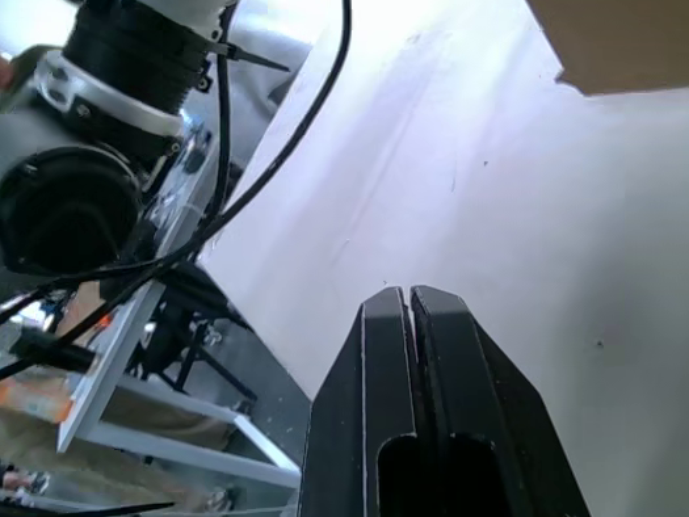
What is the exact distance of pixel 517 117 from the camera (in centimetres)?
24.1

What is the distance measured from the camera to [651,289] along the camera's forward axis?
0.489ft

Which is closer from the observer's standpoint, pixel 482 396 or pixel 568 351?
pixel 482 396

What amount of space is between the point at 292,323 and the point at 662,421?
244mm

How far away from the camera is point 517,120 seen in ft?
0.786

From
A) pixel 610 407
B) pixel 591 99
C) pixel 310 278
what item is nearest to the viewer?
pixel 610 407

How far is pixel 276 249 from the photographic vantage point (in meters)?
0.421

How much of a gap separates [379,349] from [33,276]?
23.7 centimetres

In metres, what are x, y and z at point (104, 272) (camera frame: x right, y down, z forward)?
(-0.125, 0.007, 0.275)

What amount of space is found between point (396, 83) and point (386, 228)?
138 millimetres

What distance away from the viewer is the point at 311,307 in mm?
331

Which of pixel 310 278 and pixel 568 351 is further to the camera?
pixel 310 278

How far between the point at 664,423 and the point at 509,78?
188 millimetres

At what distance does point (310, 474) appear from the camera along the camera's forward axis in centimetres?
6.1

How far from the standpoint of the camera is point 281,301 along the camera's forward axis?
1.226ft

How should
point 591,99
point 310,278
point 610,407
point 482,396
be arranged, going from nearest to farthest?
1. point 482,396
2. point 610,407
3. point 591,99
4. point 310,278

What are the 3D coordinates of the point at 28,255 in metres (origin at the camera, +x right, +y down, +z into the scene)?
(-0.137, -0.001, 0.229)

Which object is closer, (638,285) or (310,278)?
(638,285)

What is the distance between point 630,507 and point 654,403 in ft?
0.089

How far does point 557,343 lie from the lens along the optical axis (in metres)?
0.167

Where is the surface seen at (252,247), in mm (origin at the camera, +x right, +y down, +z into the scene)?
(-81, -10, 466)

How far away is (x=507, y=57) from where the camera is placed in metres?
0.272
